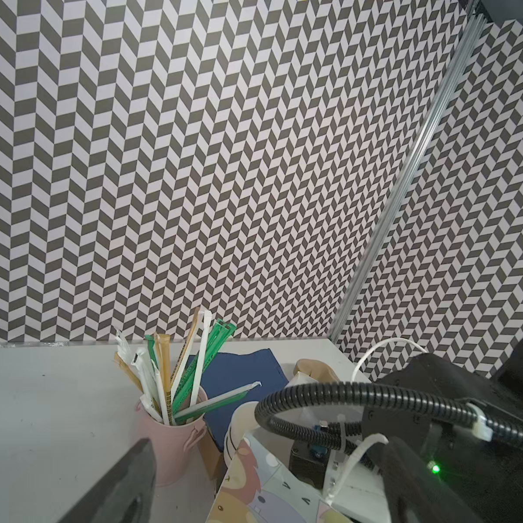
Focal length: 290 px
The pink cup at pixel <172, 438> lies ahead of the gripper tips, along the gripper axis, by 0.202 meters.
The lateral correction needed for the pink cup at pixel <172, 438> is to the left.
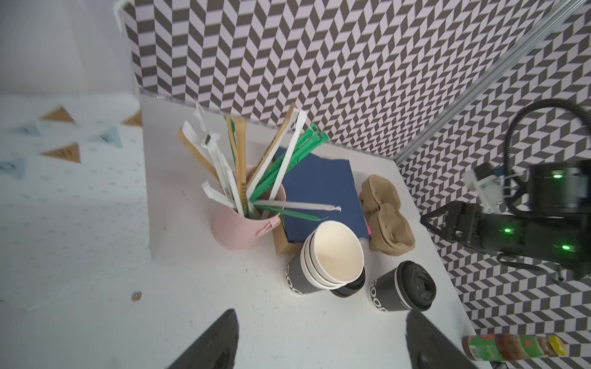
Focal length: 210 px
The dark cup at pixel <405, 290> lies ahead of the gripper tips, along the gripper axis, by 0.211 meters.
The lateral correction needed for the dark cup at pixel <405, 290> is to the right.
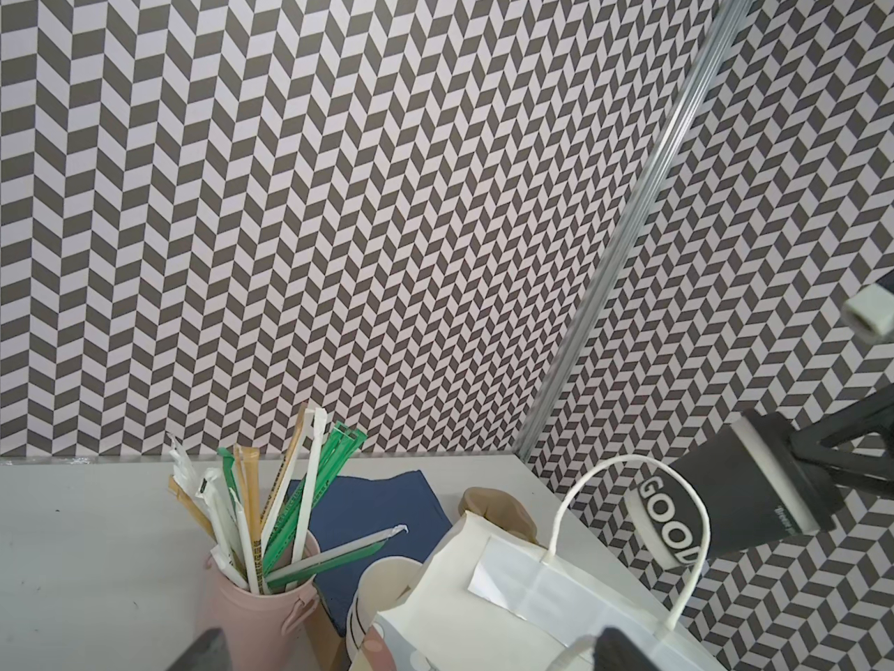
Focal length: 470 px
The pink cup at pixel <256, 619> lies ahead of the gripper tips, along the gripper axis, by 0.202 meters.
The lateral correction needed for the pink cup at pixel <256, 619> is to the left.
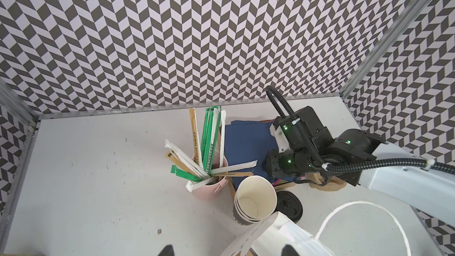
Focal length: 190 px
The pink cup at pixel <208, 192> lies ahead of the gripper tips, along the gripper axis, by 0.318 meters.
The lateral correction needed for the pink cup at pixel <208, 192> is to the left.
